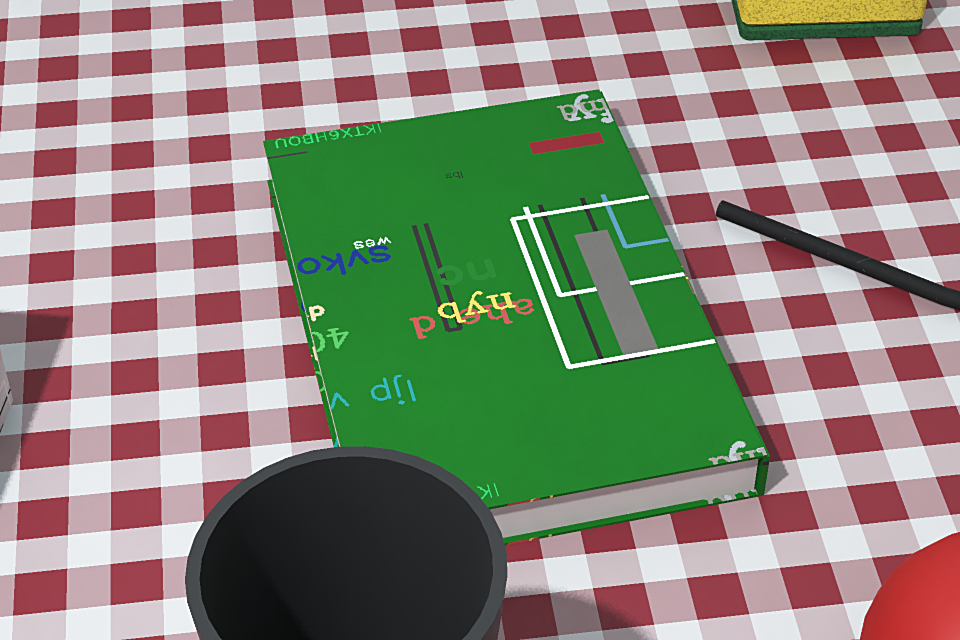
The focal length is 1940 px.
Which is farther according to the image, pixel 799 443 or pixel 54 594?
pixel 799 443

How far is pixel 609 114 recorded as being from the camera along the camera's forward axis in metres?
0.66

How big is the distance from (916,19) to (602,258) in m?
0.18

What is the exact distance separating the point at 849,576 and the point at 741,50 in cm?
24.1

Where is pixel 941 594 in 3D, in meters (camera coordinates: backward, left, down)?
(-0.459, -0.109, 0.065)

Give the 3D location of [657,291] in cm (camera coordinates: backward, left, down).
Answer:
(-59.4, -5.4, -0.9)

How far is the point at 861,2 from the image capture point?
703 millimetres

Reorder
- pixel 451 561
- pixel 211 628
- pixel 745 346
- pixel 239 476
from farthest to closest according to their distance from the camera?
pixel 745 346
pixel 239 476
pixel 451 561
pixel 211 628

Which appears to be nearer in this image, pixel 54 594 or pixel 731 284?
pixel 54 594

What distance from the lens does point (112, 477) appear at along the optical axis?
0.56 m

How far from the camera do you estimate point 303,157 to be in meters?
0.64

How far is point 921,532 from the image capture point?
55.0 centimetres

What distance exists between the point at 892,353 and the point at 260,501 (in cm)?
25.2

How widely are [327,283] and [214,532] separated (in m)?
0.20

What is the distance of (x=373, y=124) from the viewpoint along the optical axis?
65.1 cm

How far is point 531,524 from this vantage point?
1.793 feet

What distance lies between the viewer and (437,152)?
0.64m
